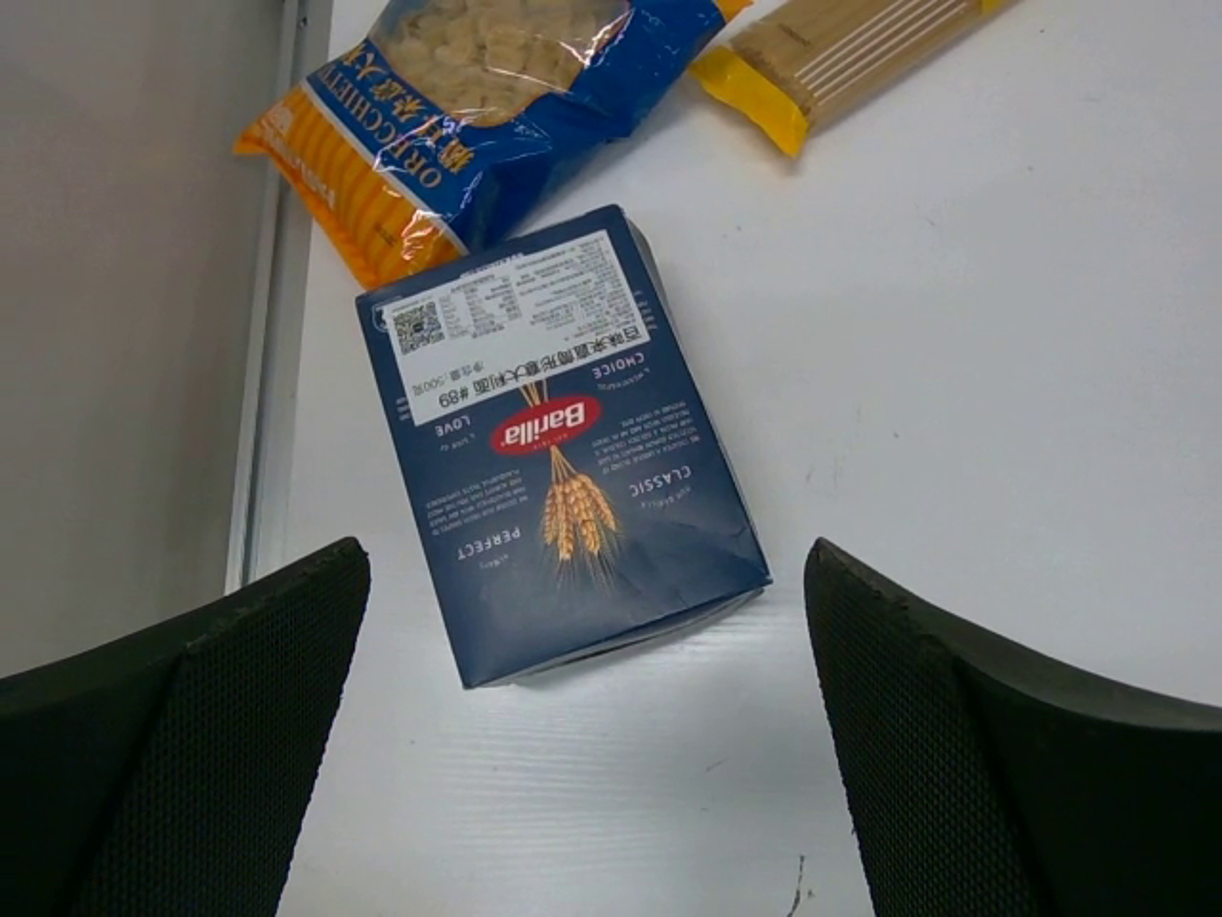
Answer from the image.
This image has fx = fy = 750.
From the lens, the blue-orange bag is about 406 millimetres away.
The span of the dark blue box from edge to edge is 136 millimetres.
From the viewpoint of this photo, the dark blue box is 330 millimetres away.
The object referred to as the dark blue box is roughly 194 millimetres long.
